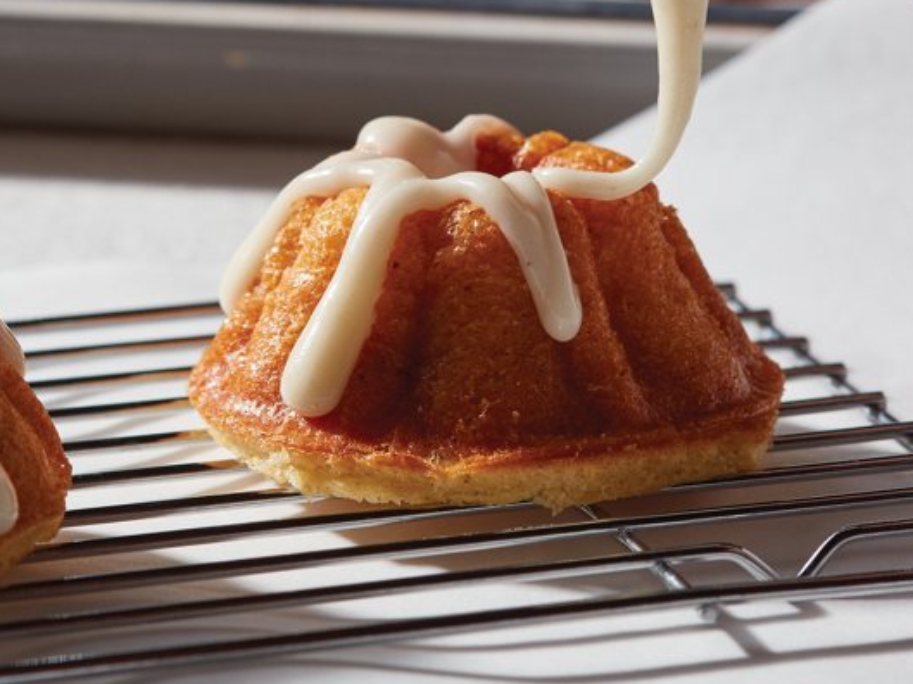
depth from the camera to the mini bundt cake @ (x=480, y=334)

48.1 cm.

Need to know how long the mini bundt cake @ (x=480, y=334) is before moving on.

8.4 cm.

